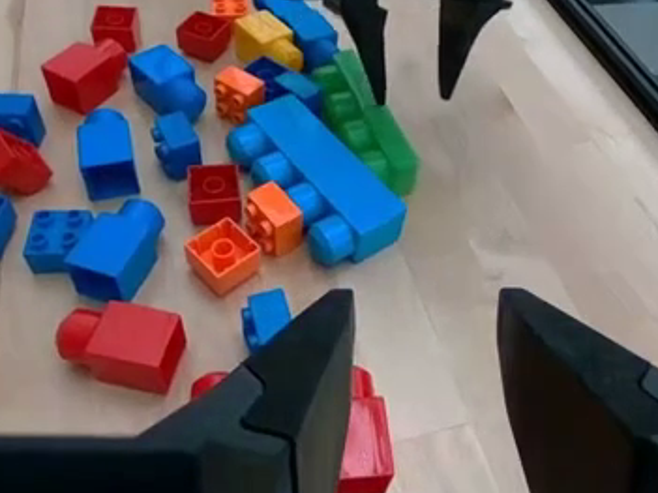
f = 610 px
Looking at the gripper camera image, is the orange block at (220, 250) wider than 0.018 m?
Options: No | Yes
Yes
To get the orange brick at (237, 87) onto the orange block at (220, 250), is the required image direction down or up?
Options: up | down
down
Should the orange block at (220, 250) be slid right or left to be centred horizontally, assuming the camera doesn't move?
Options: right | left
right
